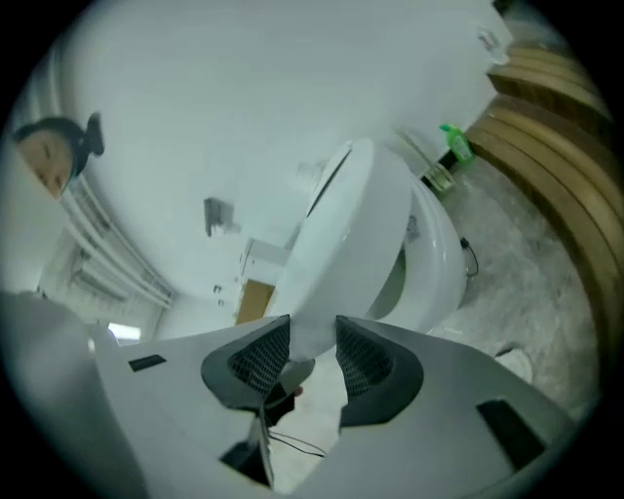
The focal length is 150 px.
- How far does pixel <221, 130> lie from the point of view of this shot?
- 48.2 centimetres
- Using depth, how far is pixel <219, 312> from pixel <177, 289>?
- 119.4 centimetres
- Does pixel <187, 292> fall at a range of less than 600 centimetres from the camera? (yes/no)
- Yes
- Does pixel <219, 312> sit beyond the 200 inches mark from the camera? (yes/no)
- No
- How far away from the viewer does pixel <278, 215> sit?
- 86.6 centimetres
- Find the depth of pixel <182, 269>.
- 169.4 centimetres
